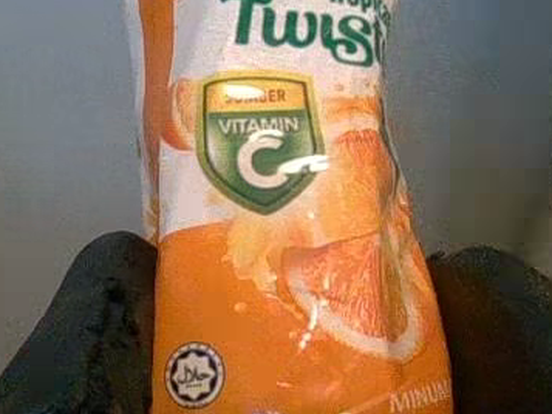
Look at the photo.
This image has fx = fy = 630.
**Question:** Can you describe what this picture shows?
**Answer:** It shows a shiny drink package with pictures of orange slices and a vitamin C badge, held up against a plain grey background.

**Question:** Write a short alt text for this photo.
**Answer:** An orange and white drink package with a green vitamin C shield, seen close up between dark gripper fingers.

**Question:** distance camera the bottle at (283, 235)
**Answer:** 0.081 meters

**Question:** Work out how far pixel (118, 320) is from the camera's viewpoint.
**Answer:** 0.074 meters

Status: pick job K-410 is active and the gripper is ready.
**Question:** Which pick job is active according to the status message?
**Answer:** K-410

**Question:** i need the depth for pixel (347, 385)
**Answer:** 0.073 meters

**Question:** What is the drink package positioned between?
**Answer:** Two dark gripper fingers

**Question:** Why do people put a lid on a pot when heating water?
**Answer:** A lid traps heat, so the water boils faster.

